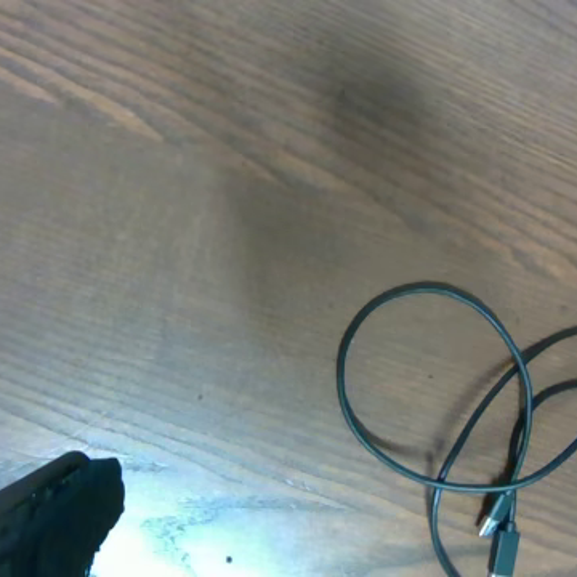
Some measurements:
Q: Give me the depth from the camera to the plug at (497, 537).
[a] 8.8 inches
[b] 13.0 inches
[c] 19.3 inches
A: b
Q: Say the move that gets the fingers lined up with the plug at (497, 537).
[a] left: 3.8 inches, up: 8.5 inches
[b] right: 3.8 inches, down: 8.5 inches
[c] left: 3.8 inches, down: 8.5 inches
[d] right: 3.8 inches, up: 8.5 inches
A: b
